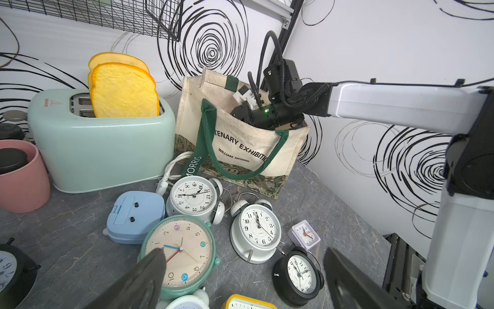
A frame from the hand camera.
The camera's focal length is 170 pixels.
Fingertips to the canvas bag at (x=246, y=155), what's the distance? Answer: 31.2 cm.
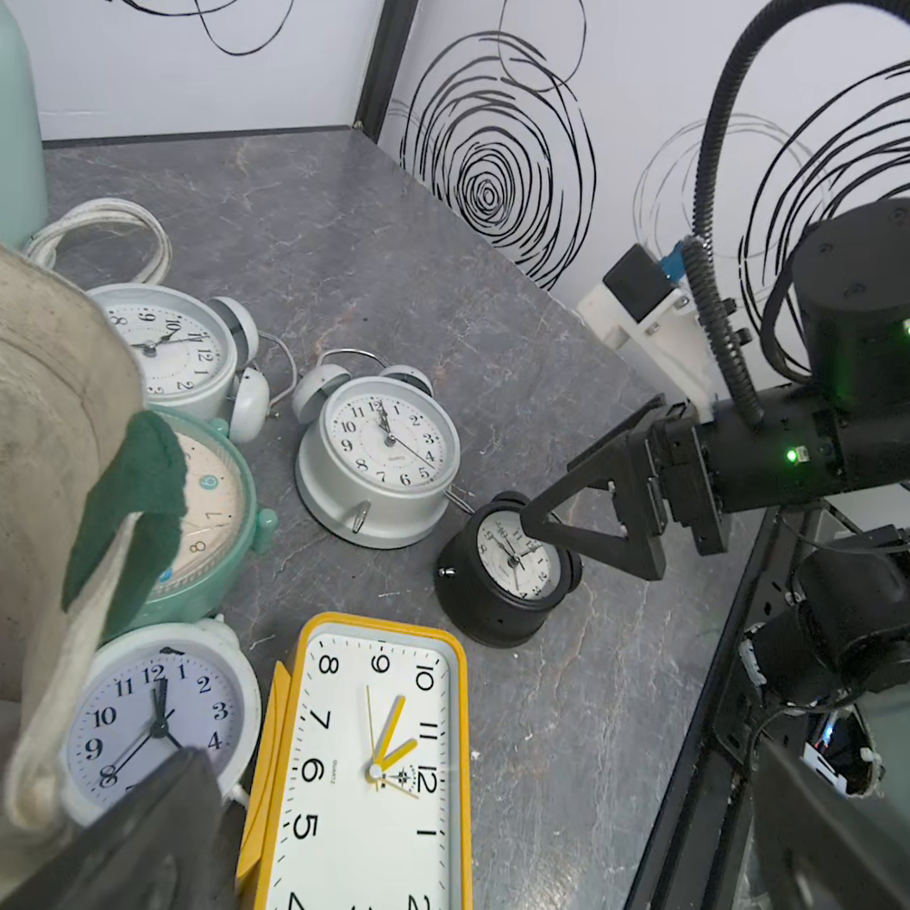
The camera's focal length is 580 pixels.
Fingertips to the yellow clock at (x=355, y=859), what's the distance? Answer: 22.4 cm.
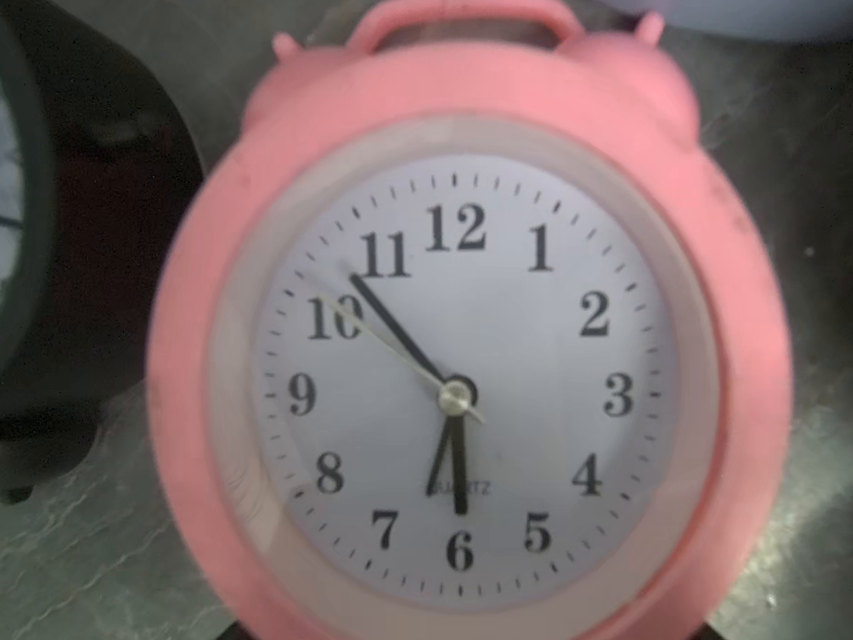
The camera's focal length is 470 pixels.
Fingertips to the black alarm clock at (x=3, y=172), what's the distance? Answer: 12.5 cm.
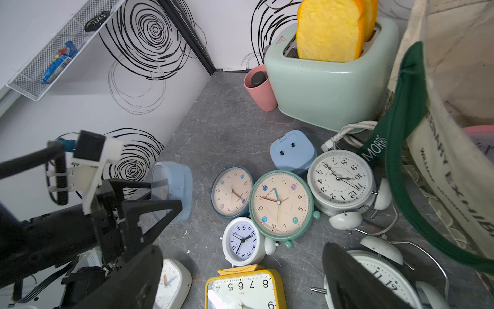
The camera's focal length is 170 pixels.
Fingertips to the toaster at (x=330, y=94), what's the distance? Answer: 30.6 cm.
